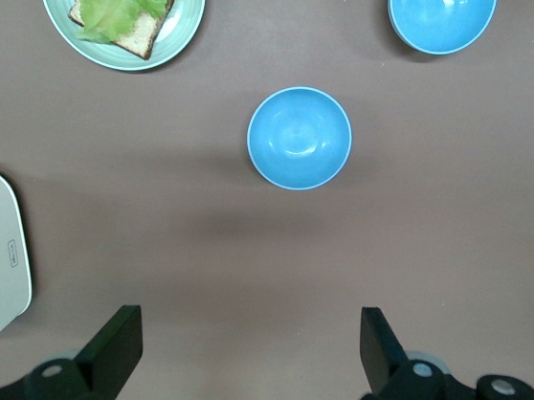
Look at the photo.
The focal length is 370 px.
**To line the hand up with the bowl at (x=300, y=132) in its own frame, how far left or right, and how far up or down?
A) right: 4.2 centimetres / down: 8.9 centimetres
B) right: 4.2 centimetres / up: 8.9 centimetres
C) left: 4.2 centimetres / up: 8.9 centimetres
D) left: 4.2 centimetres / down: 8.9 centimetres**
B

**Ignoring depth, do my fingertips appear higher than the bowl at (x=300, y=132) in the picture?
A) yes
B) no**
B

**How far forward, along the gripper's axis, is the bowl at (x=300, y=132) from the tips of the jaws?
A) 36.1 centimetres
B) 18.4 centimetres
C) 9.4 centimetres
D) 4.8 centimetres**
A

